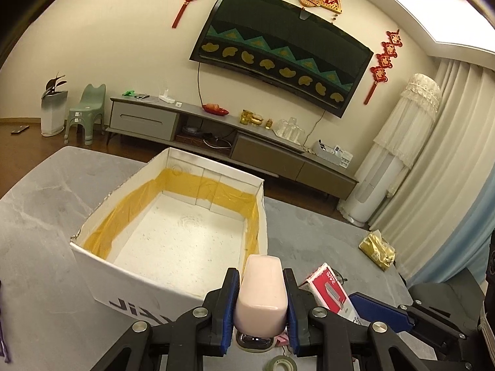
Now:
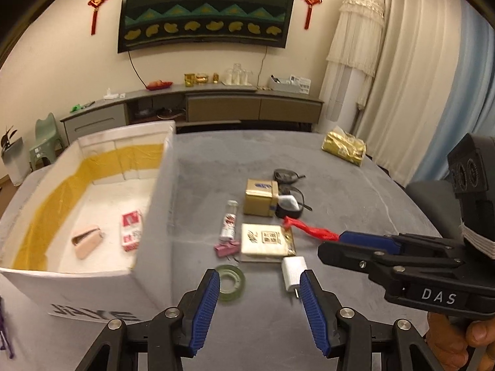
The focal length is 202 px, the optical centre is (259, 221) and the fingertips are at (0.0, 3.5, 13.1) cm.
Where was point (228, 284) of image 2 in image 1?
[281, 370]
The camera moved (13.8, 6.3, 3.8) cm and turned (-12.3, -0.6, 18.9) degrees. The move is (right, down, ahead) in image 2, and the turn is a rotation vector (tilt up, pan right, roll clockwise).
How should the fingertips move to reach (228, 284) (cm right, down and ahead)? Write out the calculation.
In image 1: (281, 370)
Lens distortion: too large to triangulate
Estimated depth ≈ 24.8 cm
Right of the camera ≈ -3.9 cm
Down from the camera ≈ 8.0 cm
Offset = (right, down, depth) - fingertips = (-3.9, 8.0, 24.8) - (0.0, 3.5, 13.1) = (-3.9, 4.5, 11.7) cm
Between the fingers? no
